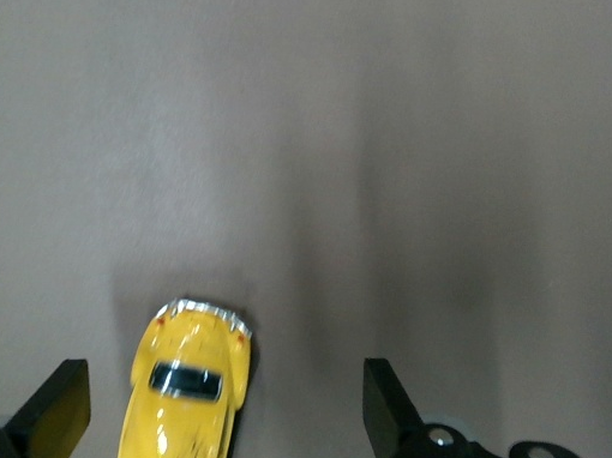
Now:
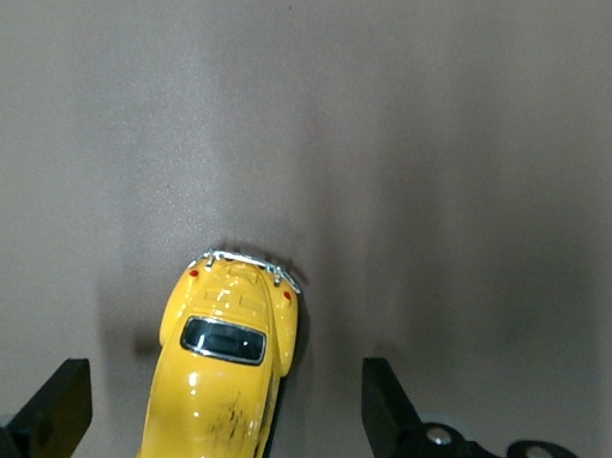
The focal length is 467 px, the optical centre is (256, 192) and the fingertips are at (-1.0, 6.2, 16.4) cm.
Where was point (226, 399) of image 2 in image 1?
[189, 431]
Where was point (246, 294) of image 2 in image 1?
[205, 340]
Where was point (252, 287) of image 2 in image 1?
[210, 333]
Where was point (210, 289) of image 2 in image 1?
[174, 337]
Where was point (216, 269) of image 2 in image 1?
[179, 319]
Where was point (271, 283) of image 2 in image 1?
[227, 329]
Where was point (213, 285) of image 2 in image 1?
[176, 334]
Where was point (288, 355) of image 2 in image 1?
[242, 389]
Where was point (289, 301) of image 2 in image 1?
[242, 344]
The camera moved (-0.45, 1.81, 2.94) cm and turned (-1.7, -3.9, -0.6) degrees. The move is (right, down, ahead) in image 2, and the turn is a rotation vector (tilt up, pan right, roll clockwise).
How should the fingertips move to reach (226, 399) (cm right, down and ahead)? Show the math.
Same point in image 1: (189, 431)
Lens distortion: small, but there's too little parallax to triangulate reliably
Depth ≈ 13.4 cm
Right of the camera = (x - centre x) · depth / focal length = (226 - 256) · 13.4 / 467 = -0.9 cm
Down from the camera = (y - centre y) · depth / focal length = (399 - 192) · 13.4 / 467 = 5.9 cm
Offset = (right, down, depth) - fingertips = (-0.9, 5.9, 13.4) - (-1.0, 6.2, 16.4) = (0.1, -0.3, -3.0) cm
Would the fingertips close on that exact spot? maybe
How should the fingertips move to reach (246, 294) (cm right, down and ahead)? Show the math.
Same point in image 1: (205, 340)
Lens distortion: small
With the camera's turn undone = (205, 340) rotated by (1.7, 3.9, 0.6) degrees = (236, 324)
Shift in y = 324 - 294 = 30 px
Pixels from centre = 324 - 192 = 132 px
Depth = (focal length · move down - pixels from centre · move ahead) / shift = (467 · 1.81 - 132 · 2.94) / 30 = (845.27 - 388.08) / 30 = 457.19 / 30 = 15.2 cm
Right of the camera = (x - centre x) · depth / focal length = (246 - 256) · 15.2 / 467 = -0.3 cm
Down from the camera = (y - centre y) · depth / focal length = (294 - 192) · 15.2 / 467 = 3.3 cm
Offset = (right, down, depth) - fingertips = (-0.3, 3.3, 15.2) - (-1.0, 6.2, 16.4) = (0.7, -2.9, -1.2) cm
Would the fingertips close on that exact spot? no
